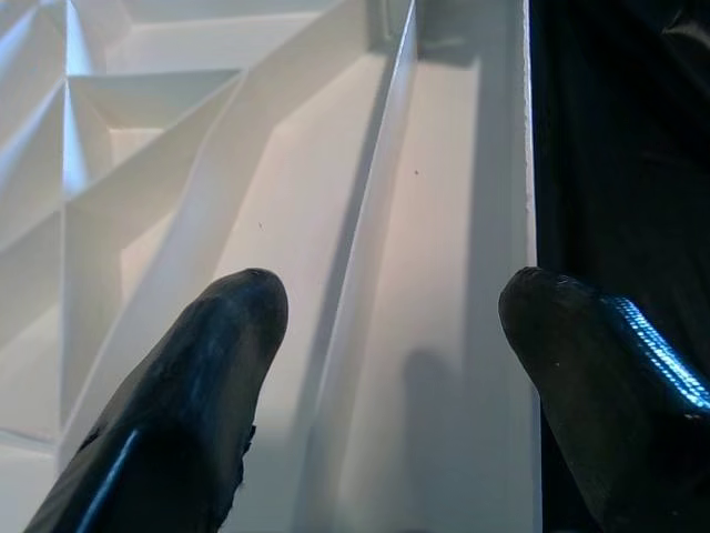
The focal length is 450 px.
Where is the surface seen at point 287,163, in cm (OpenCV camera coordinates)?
(-3.3, -4.5, 20.1)

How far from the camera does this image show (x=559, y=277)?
8.6 cm

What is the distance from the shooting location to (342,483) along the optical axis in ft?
0.41

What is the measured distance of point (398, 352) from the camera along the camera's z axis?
0.478 feet

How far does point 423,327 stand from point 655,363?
0.09 meters

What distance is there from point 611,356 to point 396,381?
0.269 feet

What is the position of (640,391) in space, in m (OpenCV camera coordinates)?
(0.037, 0.017, 0.060)

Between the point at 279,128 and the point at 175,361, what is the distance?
0.17 metres

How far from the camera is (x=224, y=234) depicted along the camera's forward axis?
0.18 m

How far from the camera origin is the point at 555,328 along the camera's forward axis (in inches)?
3.20

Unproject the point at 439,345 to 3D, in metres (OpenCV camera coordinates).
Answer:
(0.025, 0.026, 0.144)

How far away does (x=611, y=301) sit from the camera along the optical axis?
0.07 metres

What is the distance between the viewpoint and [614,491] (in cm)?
6.5

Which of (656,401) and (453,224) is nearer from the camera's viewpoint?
(656,401)

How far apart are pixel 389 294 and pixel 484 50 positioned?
0.470ft

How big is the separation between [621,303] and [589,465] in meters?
0.03

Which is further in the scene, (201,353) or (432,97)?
(432,97)

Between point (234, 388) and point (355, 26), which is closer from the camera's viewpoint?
point (234, 388)

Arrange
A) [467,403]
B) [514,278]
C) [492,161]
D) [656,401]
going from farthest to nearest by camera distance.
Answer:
[492,161] → [467,403] → [514,278] → [656,401]

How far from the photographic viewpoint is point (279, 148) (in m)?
0.21

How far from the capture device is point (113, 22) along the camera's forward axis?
256 mm

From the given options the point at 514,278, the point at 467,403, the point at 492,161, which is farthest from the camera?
the point at 492,161

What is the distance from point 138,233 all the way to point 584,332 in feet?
0.55
